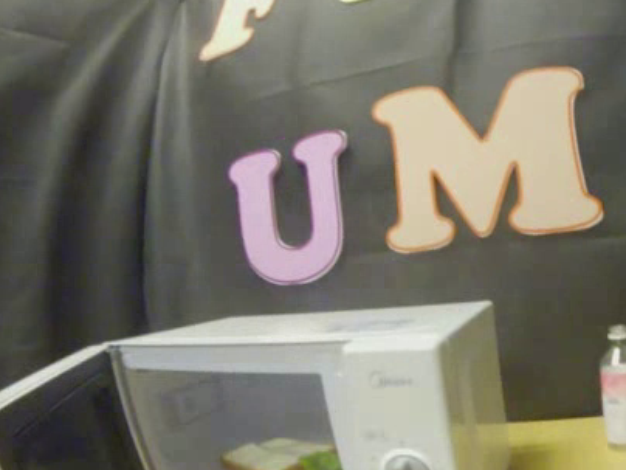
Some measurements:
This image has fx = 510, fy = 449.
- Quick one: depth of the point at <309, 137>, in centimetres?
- 96cm.
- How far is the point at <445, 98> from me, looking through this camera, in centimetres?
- 81cm.
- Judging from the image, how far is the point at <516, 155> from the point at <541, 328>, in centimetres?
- 32cm.
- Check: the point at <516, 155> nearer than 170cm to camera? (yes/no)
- Yes.
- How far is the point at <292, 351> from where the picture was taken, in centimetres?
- 43cm.
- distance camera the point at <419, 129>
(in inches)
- 33in.
